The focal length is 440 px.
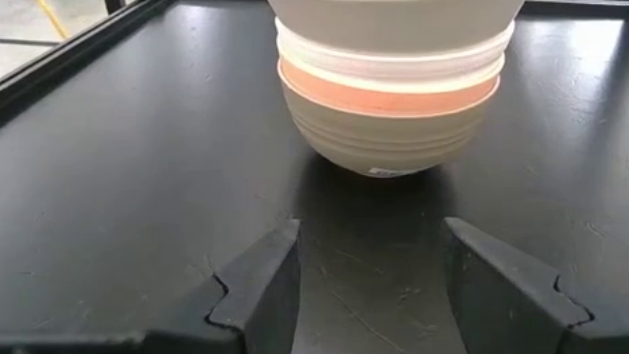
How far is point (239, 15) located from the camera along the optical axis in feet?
2.065

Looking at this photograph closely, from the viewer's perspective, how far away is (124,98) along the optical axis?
433mm

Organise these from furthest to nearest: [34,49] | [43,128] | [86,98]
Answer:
[34,49] → [86,98] → [43,128]

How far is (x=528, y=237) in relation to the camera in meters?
0.272

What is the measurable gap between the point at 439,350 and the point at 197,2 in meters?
0.642

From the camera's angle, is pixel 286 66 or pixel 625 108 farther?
pixel 625 108

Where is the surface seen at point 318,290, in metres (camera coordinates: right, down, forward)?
(0.003, 0.063, 0.245)

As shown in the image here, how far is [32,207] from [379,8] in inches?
10.49

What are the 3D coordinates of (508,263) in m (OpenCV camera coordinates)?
(0.035, 0.016, 0.078)

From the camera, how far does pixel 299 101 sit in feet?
0.866

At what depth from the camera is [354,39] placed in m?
0.215

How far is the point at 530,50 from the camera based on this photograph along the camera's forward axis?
51.9 cm

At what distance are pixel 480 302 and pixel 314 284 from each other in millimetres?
173

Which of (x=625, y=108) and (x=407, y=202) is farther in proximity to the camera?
(x=625, y=108)

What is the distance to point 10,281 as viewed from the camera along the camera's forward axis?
0.836 feet

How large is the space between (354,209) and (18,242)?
215 mm

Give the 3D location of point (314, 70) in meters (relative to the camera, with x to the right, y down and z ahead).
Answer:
(0.000, -0.060, 0.244)

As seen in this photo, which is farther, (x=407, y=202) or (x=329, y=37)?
(x=407, y=202)

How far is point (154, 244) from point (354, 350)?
5.54 inches

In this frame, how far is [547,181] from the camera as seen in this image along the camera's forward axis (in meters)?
0.317

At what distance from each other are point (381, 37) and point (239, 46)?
0.362 meters

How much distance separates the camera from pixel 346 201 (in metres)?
0.304

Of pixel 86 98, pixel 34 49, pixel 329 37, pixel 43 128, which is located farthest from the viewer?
pixel 34 49
